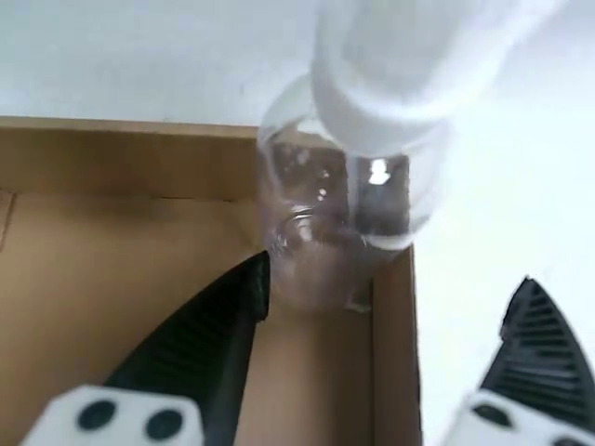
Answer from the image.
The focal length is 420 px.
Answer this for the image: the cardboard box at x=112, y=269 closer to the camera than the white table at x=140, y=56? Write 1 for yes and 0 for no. 1
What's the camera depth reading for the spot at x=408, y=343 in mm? Along the camera's viewing axis, the spot at x=408, y=343 is 124 millimeters out.
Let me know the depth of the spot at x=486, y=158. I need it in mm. The spot at x=486, y=158 sits 187 millimeters from the camera.
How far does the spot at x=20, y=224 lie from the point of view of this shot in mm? Along the camera's viewing axis, the spot at x=20, y=224 is 176 millimeters out.
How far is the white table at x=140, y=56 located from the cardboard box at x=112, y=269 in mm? Going straight from the white table at x=140, y=56 to the cardboard box at x=112, y=269 covers 106 millimeters.
